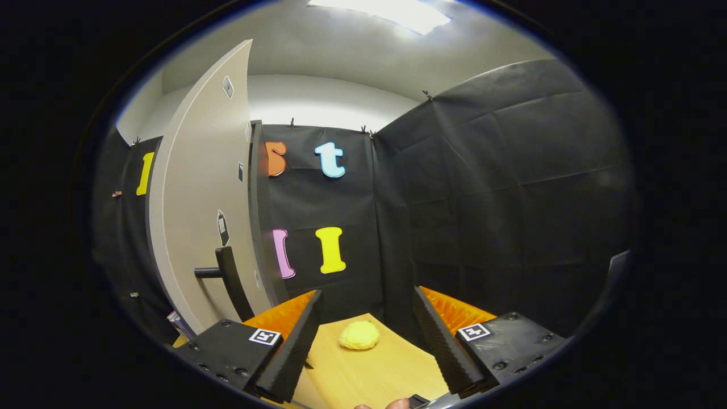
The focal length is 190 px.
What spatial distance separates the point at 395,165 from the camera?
1030mm

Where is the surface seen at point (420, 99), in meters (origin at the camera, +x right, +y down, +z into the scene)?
(0.643, -1.422, 1.666)

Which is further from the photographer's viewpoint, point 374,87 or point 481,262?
point 374,87

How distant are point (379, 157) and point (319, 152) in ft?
1.28

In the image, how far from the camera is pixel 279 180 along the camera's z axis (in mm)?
919

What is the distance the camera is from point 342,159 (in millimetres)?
1129

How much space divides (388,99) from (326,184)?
4.080ft

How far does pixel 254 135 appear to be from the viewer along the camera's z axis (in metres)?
0.39

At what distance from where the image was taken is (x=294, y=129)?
98.7 cm

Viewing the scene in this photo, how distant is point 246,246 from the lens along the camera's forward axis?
29.7 centimetres

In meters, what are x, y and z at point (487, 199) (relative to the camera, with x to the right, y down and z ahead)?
(0.461, -0.042, 0.570)

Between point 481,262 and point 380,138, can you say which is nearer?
point 481,262

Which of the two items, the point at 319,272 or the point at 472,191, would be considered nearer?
the point at 472,191

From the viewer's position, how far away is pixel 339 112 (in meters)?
1.21

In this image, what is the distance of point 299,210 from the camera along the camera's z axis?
0.96m

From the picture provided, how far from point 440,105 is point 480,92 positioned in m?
0.23

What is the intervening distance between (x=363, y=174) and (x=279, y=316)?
1.15 meters
